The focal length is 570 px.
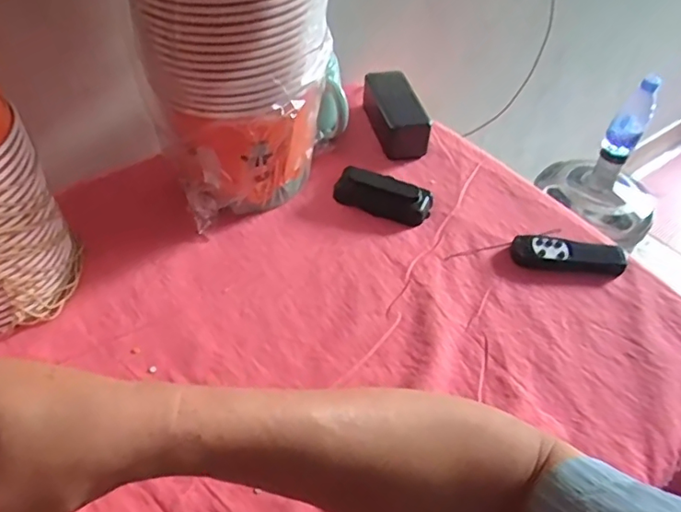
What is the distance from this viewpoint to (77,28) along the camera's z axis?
23.65 inches

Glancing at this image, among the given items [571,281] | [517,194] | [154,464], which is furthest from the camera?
[517,194]

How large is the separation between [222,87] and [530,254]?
0.354 meters

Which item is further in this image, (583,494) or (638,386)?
(638,386)

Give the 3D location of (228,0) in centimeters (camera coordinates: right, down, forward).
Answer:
(-8.7, -20.0, 44.8)

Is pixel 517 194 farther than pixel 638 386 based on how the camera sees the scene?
Yes

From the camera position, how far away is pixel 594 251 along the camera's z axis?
60.8cm

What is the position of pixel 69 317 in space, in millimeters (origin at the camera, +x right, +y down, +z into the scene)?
(-246, 56, 520)

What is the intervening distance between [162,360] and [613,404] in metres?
0.389

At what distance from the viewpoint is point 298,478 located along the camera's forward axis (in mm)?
310

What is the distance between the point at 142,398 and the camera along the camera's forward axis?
0.267 metres

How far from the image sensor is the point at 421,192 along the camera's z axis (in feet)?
2.095

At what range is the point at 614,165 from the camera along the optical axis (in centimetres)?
130.0

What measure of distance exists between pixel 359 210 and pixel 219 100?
8.14 inches

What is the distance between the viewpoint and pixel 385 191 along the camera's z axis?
2.115 feet

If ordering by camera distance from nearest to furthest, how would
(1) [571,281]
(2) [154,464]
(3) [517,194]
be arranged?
(2) [154,464]
(1) [571,281]
(3) [517,194]

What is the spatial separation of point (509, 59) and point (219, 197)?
595 millimetres

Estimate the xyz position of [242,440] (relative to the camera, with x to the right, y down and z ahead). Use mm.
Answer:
(-48, 91, 282)

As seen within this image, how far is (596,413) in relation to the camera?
1.601 ft

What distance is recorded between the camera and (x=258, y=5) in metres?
0.458

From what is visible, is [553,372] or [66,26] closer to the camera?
[553,372]

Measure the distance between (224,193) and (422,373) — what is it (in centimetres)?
26.7

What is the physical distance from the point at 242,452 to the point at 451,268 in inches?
13.97
